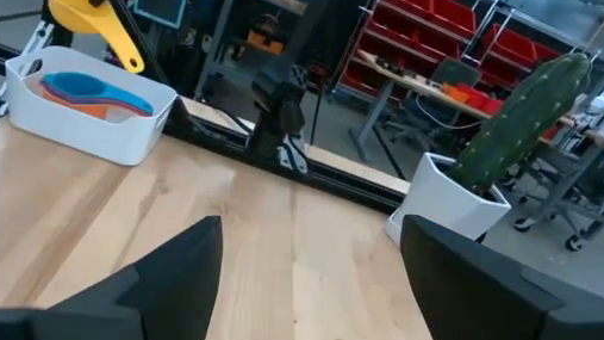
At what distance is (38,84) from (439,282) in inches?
21.55

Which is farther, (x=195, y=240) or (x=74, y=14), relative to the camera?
(x=74, y=14)

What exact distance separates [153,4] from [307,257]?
2282 mm

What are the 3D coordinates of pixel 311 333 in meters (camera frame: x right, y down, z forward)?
(0.009, 0.164, 0.390)

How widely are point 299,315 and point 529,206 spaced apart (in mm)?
3972

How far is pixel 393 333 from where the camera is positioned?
17.37 inches

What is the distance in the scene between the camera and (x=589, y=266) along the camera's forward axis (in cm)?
311.8

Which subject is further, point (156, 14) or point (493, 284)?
point (156, 14)

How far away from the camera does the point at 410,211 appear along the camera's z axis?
0.599 metres

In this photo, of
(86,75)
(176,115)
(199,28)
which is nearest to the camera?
(86,75)

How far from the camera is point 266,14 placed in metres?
2.853

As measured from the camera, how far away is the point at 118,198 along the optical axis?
43.4 cm

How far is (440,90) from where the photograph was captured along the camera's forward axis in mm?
3187

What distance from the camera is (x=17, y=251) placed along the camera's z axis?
32.1cm

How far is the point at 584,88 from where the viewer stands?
1.630 feet

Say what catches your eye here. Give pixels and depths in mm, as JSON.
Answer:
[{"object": "white basket", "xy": [81, 115], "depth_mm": 443}]

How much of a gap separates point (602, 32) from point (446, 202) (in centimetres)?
519.7

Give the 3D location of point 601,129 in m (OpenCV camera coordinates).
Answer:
(2.140, -0.293, 2.899)
